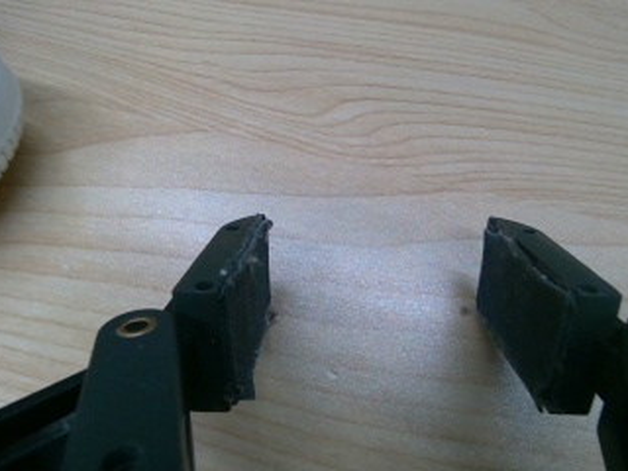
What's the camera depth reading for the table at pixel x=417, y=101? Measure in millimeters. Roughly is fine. 140 mm
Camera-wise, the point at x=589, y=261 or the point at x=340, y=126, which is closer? The point at x=589, y=261
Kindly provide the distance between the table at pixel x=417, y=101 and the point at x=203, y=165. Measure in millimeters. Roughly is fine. 72 mm
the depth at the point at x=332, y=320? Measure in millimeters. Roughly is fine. 104 mm
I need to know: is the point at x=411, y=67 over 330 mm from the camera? No
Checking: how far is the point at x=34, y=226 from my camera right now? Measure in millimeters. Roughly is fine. 122 mm
